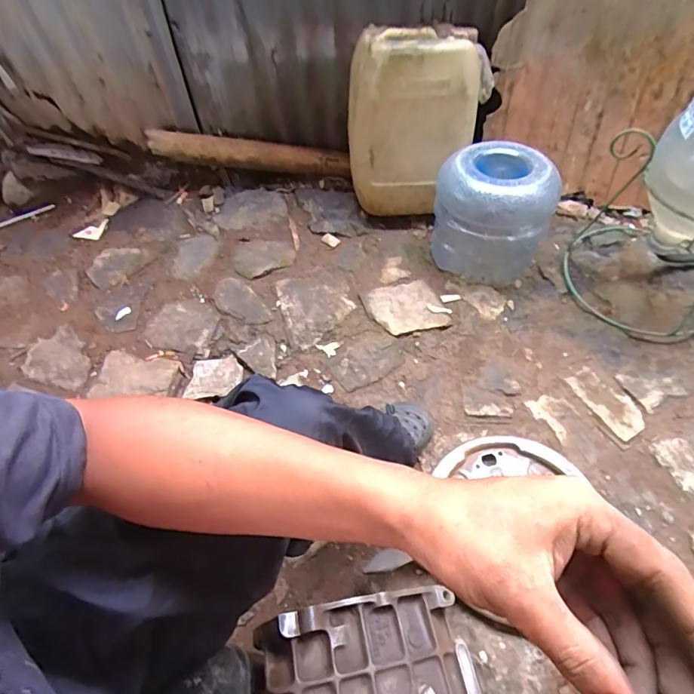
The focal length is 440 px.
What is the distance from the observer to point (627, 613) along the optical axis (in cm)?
21.6

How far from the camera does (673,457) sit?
815 millimetres

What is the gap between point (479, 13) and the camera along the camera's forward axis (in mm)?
1048

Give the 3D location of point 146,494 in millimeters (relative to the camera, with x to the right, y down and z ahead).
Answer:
(-133, 98, 291)

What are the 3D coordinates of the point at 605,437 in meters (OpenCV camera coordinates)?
(0.500, 0.174, 0.852)

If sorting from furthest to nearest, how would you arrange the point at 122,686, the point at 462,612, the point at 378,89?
1. the point at 378,89
2. the point at 462,612
3. the point at 122,686

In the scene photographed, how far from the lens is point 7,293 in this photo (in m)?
1.015

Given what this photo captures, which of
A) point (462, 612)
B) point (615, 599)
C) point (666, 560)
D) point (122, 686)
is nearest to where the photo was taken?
point (666, 560)

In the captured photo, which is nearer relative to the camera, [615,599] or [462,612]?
[615,599]

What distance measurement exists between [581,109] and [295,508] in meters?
1.236

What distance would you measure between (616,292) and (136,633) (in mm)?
1114

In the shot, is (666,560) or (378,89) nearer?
(666,560)

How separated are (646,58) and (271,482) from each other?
1287 mm

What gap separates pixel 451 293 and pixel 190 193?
765 millimetres

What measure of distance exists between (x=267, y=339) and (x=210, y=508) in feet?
2.348

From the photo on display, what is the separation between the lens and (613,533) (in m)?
0.202

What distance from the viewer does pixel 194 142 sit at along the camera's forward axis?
1.118 m

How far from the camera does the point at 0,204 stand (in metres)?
1.119

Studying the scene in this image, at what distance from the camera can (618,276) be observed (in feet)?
3.483

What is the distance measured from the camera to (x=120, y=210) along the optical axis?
1153mm

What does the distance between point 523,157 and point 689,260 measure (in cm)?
50.5

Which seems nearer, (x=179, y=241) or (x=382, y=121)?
(x=382, y=121)

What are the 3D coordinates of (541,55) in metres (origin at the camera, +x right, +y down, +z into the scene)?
(0.452, -0.678, 1.024)
